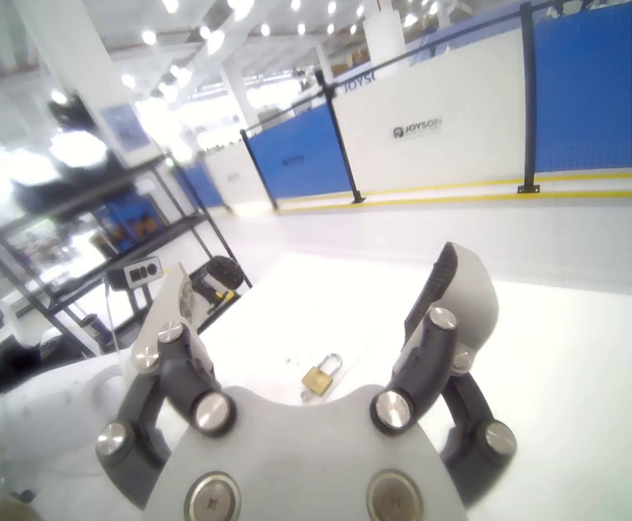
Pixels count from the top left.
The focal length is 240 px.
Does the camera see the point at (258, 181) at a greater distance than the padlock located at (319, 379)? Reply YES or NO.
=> YES
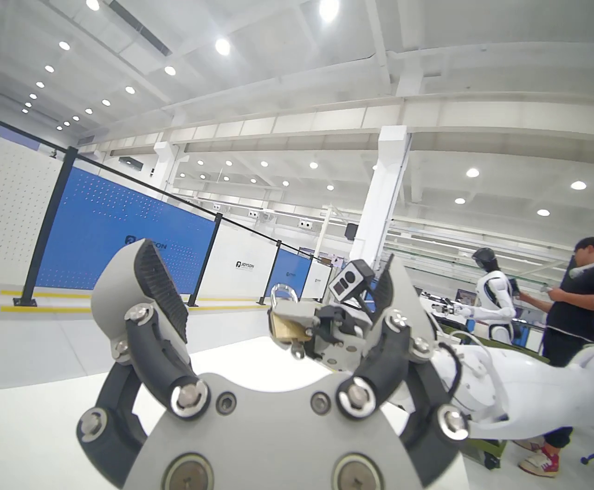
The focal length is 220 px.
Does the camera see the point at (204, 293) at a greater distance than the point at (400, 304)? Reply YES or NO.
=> YES
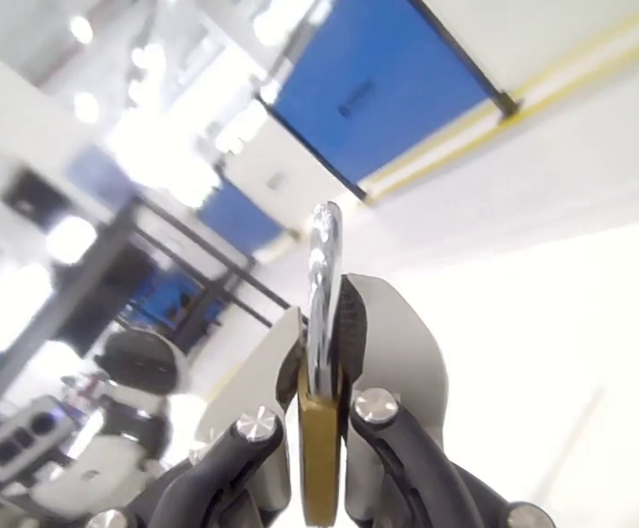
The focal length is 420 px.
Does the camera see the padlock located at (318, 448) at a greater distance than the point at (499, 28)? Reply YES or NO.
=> NO
